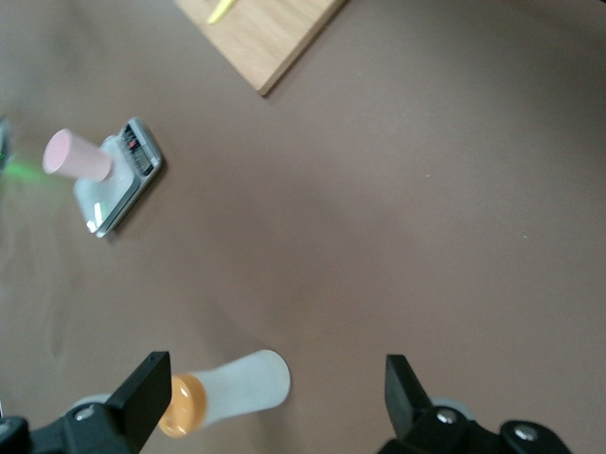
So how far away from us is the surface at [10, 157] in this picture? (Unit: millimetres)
996 mm
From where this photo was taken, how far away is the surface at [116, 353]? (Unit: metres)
0.634 m
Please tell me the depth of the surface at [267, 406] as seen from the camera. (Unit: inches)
17.0 in
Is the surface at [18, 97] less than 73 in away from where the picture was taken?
yes
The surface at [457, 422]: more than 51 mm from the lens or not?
yes
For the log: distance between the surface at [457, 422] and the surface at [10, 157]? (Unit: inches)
49.6 in
